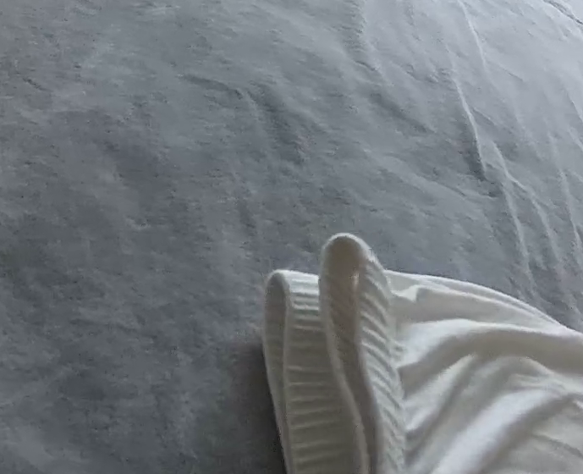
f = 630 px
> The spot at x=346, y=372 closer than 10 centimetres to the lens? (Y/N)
N
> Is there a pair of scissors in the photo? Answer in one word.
No
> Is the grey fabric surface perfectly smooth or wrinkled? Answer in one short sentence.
The grey fabric is wrinkled.
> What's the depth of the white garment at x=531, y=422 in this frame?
around 22.5 centimetres
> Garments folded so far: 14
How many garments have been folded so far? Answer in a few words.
14 garments
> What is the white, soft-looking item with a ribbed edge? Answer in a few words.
A piece of clothing
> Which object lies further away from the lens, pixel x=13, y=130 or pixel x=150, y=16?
pixel x=150, y=16
